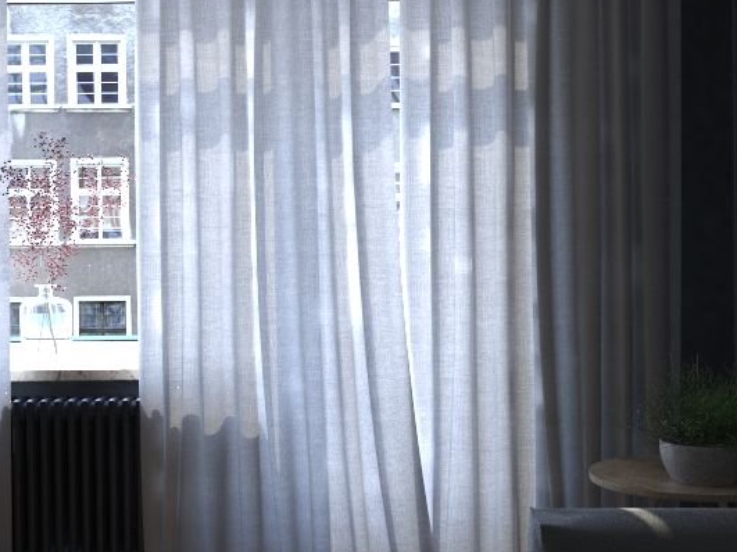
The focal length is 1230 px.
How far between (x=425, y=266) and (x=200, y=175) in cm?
81

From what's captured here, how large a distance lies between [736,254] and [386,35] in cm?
144

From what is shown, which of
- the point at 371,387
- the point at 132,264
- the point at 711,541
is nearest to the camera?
the point at 711,541

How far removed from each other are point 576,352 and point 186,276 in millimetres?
1338

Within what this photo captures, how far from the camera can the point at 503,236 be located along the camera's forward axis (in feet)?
13.6

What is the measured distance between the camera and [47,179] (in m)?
4.06

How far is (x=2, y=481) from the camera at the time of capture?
13.6ft

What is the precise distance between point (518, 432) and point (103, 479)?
1.42 meters

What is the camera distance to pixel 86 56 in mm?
4485

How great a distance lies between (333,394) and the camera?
412 centimetres

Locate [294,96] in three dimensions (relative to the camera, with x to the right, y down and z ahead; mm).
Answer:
(-245, -599, 4086)

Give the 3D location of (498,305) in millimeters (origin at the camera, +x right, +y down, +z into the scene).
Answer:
(439, 100, 4152)

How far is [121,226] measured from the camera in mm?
4511

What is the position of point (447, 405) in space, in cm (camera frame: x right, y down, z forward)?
(26, 43, 411)

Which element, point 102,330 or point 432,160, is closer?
point 432,160

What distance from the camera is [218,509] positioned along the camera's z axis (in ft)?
13.5

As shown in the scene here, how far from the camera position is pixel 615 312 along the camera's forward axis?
4.13 m

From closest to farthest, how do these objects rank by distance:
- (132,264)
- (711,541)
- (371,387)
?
(711,541) < (371,387) < (132,264)

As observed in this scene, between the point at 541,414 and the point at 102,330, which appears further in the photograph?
the point at 102,330

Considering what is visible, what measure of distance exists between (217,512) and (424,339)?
90 cm

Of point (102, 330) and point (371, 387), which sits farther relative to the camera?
point (102, 330)

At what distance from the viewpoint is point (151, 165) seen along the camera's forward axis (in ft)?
13.5

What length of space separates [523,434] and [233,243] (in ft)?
3.80
